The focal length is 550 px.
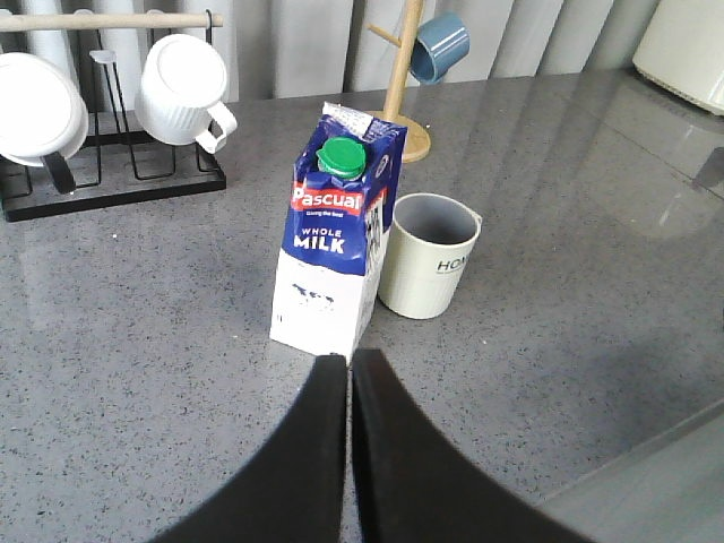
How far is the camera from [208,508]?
0.065 m

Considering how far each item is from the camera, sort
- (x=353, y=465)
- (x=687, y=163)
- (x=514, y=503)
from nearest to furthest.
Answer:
1. (x=514, y=503)
2. (x=353, y=465)
3. (x=687, y=163)

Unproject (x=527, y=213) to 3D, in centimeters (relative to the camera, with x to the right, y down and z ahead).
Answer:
(20.8, -4.2, 69.8)

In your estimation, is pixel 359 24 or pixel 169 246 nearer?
pixel 169 246

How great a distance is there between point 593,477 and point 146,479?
1.078ft

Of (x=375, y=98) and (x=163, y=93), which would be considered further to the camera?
(x=375, y=98)

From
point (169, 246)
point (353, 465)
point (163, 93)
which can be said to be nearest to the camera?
point (353, 465)

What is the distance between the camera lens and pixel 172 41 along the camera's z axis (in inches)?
21.15

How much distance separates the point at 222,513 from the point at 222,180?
24.10 inches

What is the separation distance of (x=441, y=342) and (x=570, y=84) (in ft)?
2.408

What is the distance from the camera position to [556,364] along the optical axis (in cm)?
51.2

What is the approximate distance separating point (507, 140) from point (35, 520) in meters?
0.731

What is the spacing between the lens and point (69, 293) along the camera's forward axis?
49.8 centimetres

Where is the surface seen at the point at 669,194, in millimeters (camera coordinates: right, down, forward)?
(425, -73, 775)

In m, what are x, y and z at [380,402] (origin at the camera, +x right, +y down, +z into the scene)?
(0.003, 0.025, 0.089)

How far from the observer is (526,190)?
0.740 m

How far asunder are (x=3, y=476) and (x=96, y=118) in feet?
1.475

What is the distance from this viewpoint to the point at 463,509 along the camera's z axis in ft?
0.210

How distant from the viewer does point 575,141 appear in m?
0.868

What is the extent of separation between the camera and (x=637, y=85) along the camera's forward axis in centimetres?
110.3

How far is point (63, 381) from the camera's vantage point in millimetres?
430

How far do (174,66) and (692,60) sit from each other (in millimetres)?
959

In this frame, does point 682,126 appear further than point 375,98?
Yes
